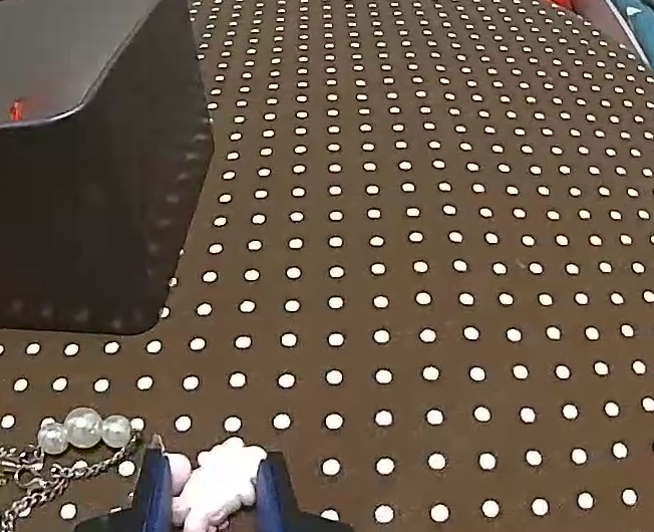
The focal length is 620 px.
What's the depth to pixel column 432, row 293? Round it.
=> around 17 cm
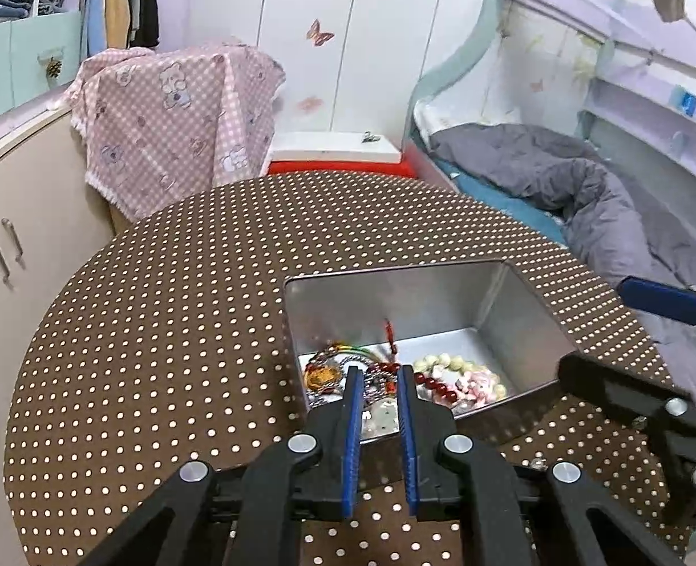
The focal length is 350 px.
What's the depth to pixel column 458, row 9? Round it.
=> around 124 cm
